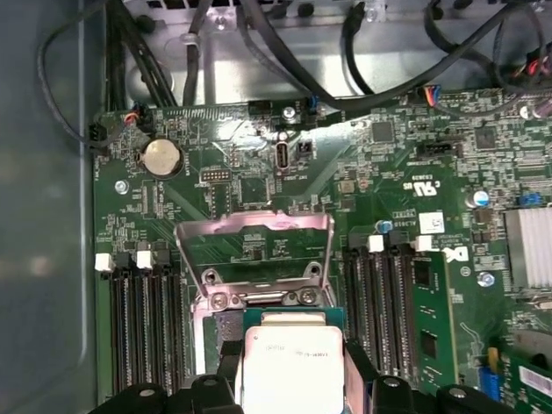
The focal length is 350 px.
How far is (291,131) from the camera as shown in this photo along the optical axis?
0.641ft

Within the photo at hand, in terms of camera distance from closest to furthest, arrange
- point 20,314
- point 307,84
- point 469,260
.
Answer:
point 20,314 → point 307,84 → point 469,260

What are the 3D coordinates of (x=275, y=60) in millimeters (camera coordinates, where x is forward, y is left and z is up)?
(215, 1, 90)

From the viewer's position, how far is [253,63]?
8.43 inches

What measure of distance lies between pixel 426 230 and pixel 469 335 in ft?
0.199

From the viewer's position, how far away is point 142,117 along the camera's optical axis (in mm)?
179

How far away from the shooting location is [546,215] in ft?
0.602

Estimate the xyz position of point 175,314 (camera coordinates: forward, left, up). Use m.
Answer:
(0.182, 0.053, -0.057)

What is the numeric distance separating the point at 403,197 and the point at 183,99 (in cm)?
14.0

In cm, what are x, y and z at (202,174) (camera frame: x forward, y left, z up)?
(19.2, 4.1, 1.8)

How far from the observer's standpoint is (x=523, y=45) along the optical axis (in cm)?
21.0

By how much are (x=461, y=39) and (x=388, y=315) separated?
0.175m

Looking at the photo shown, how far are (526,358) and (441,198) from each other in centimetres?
8.5

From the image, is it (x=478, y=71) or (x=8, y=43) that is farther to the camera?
(x=478, y=71)

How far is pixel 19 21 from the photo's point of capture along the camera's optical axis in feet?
0.475

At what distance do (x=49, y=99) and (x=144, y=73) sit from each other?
0.216ft

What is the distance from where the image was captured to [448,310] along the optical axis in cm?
15.5

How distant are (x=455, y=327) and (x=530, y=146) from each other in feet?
0.363

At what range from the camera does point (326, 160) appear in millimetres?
194

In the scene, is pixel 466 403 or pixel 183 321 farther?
pixel 183 321

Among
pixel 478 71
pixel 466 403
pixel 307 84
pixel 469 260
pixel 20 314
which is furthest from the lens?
pixel 478 71

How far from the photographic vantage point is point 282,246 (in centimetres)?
18.9

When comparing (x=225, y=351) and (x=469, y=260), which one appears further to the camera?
(x=469, y=260)
